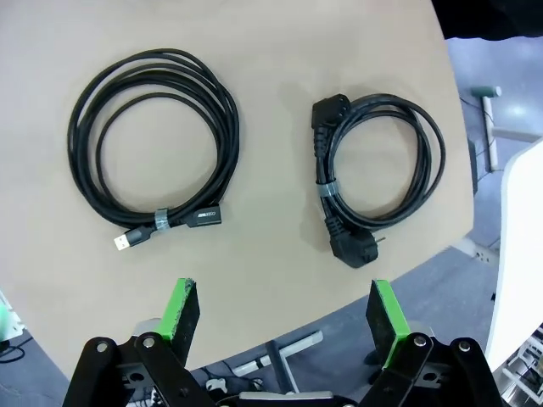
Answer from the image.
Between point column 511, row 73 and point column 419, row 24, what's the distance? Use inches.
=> ~72.5 in
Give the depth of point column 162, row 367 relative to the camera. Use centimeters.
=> ~8.0 cm
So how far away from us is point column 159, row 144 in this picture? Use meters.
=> ~0.254 m
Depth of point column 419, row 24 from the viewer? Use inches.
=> ~11.0 in
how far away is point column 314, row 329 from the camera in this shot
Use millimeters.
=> ~1488 mm
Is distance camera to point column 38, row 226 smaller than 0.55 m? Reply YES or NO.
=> YES
